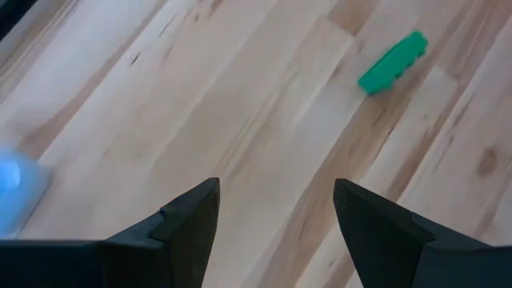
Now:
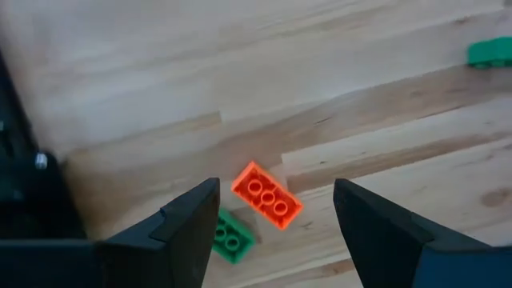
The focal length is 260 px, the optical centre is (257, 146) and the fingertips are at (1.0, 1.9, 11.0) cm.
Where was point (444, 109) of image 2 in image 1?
[383, 139]
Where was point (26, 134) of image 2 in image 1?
out of view
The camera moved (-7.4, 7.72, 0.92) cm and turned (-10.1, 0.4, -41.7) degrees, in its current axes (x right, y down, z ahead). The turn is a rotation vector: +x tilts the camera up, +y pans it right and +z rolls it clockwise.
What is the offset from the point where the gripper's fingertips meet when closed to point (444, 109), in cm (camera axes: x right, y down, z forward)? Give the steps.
In image 1: (383, 139)
Lens distortion: small
Without the rotation = (383, 139) rotated by (10.1, -0.4, 41.7) degrees = (369, 181)
Shift in x = 369 - 444 = -75 px
Pixels from centre = 369 - 257 = 112 px
Depth = (focal length · move right - pixels from centre · move ahead) / shift = (260 · (-7.4) - 112 · 0.92) / (-75) = (-1924 - 103.04) / (-75) = -2027.04 / (-75) = 27.0 cm
Right of the camera ≈ 19.7 cm
Down from the camera ≈ -3.9 cm
Offset = (right, down, depth) - fingertips = (19.7, -3.9, 27.0) - (1.0, 1.9, 11.0) = (18.7, -5.8, 16.0) cm
Would the fingertips close on that exact spot? no
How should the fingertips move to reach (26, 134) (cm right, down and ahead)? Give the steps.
In image 1: out of view, so can't triangulate
Depth ≈ 23.7 cm
Right of the camera ≈ -21.3 cm
Down from the camera ≈ -1.2 cm
Offset = (right, down, depth) - fingertips = (-21.3, -1.2, 23.7) - (1.0, 1.9, 11.0) = (-22.3, -3.1, 12.7) cm
Would the fingertips close on that exact spot? no
